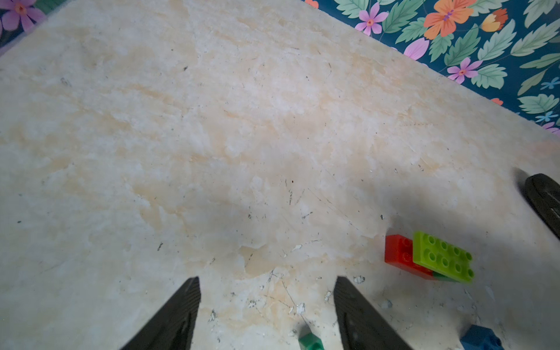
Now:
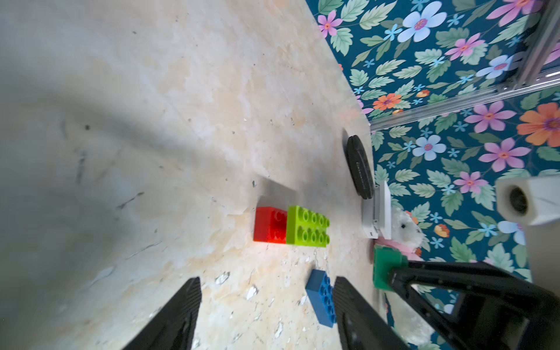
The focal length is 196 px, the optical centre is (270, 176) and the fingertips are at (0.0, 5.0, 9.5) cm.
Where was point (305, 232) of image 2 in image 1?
[432, 253]
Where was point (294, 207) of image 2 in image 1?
[419, 233]
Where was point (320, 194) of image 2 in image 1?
[475, 241]
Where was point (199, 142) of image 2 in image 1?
[339, 187]
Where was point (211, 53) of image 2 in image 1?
[344, 135]
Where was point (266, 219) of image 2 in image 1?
[395, 245]
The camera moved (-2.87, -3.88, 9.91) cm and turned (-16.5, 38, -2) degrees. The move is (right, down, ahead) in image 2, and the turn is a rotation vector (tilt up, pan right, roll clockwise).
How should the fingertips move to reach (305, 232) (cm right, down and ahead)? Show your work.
Same point in image 1: (432, 253)
Lens distortion: small
Corrected for the turn = (432, 253) rotated by (16.5, -38, 2) degrees = (270, 184)
Disparity in y = 184 − 232 = -48 px
Pixels from centre = 184 − 176 = 8 px
Depth = (focal length × move down − pixels from centre × move ahead) ÷ disparity = (196 × (-3.88) − 8 × 9.91) ÷ (-48) = (-760.48 − 79.28) ÷ (-48) = -839.76 ÷ (-48) = 17.5 cm
Right of the camera ≈ 3.1 cm
Down from the camera ≈ 4.7 cm
Offset = (right, down, depth) − fingertips = (3.1, 4.7, 17.5) − (0.0, 5.0, 9.5) = (3.1, -0.3, 8.0) cm
If I closed now, would that point be between the fingertips? no
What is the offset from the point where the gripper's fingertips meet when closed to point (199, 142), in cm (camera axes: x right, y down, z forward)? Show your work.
Same point in image 1: (339, 187)
Lens distortion: small, but non-square pixels can throw off triangulation
Estimated depth ≈ 15.9 cm
Right of the camera ≈ -5.8 cm
Down from the camera ≈ -2.5 cm
Offset = (right, down, depth) − fingertips = (-5.8, -2.5, 15.9) − (0.0, 5.0, 9.5) = (-5.8, -7.5, 6.4) cm
If I closed now, would that point be between the fingertips? no
